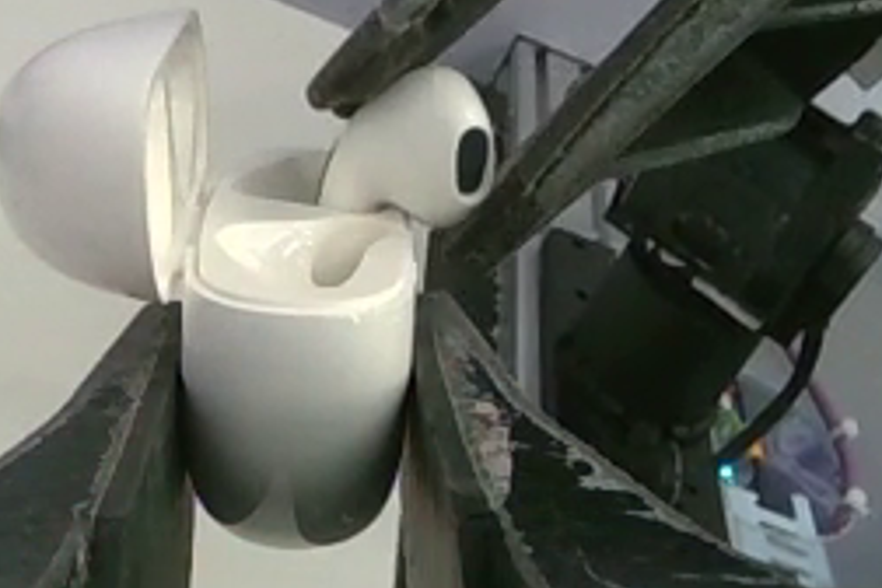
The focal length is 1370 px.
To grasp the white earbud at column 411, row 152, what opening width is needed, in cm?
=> 1.4
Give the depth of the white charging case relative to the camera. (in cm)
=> 11.3
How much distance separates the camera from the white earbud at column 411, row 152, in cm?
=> 12.7
